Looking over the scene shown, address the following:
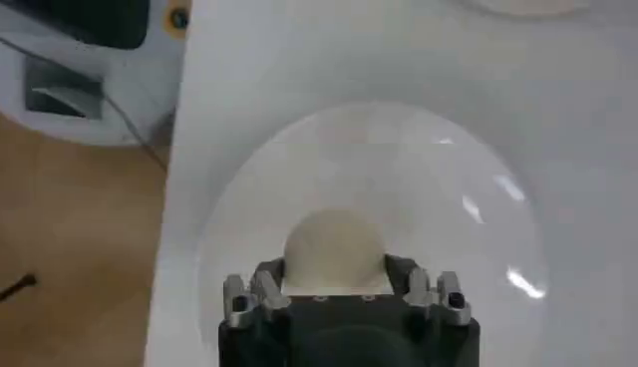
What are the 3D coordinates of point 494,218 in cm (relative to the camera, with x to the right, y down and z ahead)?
(16.2, 2.8, 30.1)

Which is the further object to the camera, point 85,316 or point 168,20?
point 85,316

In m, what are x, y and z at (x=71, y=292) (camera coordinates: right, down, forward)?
(-0.751, 0.313, 0.964)

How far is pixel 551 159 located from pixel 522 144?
0.035 meters

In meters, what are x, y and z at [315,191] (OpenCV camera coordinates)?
(-0.005, 0.003, 0.289)

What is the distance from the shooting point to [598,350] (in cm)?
32.8

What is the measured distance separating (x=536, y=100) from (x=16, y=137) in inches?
50.64

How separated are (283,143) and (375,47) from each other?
13.1cm

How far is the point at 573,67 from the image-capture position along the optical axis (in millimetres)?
329

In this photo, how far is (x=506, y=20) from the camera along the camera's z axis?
32.1 cm

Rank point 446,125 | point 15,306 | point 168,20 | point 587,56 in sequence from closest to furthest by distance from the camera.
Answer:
point 446,125, point 587,56, point 168,20, point 15,306

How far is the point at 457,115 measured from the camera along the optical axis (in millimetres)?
314

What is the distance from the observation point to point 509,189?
29.2 cm

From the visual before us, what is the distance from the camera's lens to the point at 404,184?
299 millimetres

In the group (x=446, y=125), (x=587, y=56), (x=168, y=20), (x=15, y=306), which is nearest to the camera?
(x=446, y=125)

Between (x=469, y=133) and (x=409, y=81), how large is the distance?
0.245 ft

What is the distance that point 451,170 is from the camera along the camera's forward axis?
29.6cm

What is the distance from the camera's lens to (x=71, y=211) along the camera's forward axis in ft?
3.173

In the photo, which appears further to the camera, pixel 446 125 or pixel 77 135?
pixel 77 135

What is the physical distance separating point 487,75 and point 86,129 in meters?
0.863

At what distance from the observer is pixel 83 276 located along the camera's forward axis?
38.10 inches

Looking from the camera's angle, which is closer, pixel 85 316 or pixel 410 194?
pixel 410 194

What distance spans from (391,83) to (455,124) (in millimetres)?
71
